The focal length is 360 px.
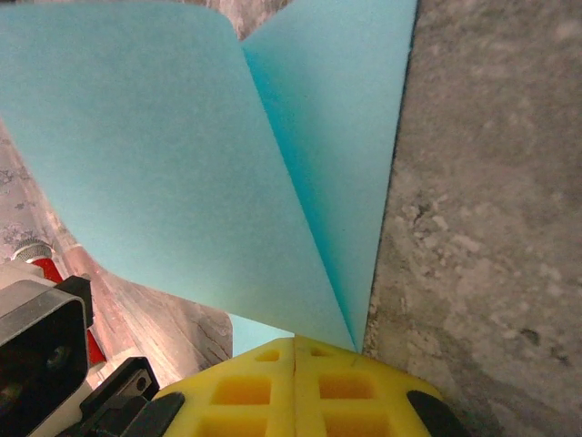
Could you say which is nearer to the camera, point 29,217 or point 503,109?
point 503,109

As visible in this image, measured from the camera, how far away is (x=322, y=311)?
2.92 inches

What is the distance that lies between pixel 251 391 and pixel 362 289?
3.1 cm

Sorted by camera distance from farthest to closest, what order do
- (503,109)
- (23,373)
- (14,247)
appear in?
(14,247) → (23,373) → (503,109)

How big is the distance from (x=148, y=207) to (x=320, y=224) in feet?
0.105

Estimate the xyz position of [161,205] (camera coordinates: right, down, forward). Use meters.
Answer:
(-0.023, -0.002, 0.063)

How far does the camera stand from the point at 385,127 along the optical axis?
54 mm

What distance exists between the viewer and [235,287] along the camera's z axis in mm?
71

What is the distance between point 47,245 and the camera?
549 mm

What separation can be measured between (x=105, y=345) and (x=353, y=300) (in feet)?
1.561

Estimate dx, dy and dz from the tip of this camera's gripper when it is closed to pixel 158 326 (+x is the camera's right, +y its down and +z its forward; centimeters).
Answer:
(-7.9, 2.7, 11.2)

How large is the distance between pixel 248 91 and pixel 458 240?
0.042m

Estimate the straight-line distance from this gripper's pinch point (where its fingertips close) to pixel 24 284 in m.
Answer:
0.098

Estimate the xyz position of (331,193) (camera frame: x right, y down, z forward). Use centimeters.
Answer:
(0.7, -0.5, 6.5)

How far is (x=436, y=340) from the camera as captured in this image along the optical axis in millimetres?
61

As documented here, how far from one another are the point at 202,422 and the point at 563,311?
55mm

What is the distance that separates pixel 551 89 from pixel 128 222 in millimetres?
66

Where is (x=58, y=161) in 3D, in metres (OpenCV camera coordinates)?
(-0.040, -0.010, 0.061)

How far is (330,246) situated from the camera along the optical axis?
0.226ft

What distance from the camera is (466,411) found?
0.201ft

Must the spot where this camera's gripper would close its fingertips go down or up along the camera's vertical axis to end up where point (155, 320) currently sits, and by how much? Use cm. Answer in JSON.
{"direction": "down", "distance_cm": 2.3}

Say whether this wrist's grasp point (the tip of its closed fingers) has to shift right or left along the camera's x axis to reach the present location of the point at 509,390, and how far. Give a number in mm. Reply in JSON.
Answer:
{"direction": "right", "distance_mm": 32}

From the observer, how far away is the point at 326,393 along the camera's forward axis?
7.0 cm

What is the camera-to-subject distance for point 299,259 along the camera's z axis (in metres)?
0.070

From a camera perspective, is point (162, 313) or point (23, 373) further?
point (162, 313)

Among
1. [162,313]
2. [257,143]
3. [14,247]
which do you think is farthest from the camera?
[14,247]

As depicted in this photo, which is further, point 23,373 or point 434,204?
point 23,373
